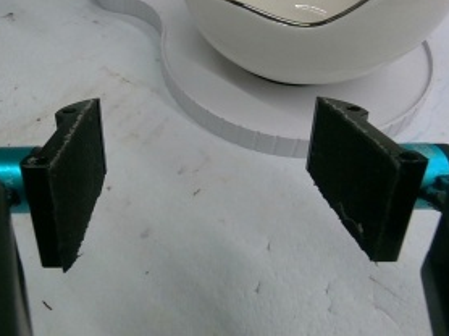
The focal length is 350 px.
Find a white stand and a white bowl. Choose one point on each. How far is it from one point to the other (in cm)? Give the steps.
White stand: at (255, 112), depth ≈ 18.7 cm
White bowl: at (310, 13), depth ≈ 22.5 cm
Difference across the image ≈ 8.0 cm
Depth difference = 22.5 − 18.7 = 3.8 cm
Straight-line distance = √(difference across the image² + depth difference²) = √(8.0² + 3.8²) = 8.9 cm
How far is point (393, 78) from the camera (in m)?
0.199
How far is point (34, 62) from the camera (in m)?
0.243
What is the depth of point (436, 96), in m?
0.205
